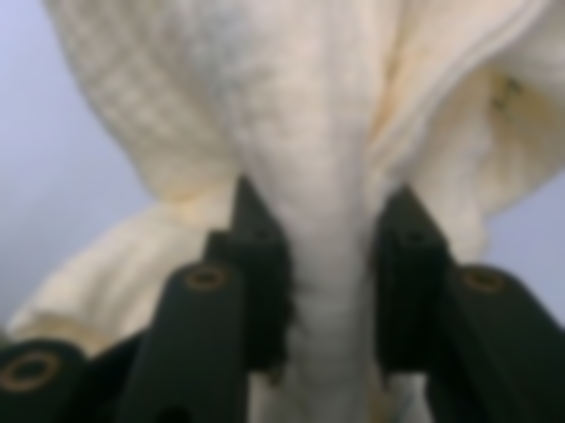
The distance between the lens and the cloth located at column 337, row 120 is 0.086 m.
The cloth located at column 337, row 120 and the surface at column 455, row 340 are 0.041 m apart.
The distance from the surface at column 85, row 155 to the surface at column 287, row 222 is 0.214 m.
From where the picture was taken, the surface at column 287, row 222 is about 0.088 m away.
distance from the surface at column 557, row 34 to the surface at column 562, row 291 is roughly 0.204 m
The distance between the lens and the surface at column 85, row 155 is 0.269 m.
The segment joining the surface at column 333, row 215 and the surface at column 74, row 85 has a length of 0.238 m.
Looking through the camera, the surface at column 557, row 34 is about 0.100 m away.
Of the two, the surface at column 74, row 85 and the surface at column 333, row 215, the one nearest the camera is the surface at column 333, row 215.
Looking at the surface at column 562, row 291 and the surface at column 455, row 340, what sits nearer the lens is the surface at column 455, row 340.
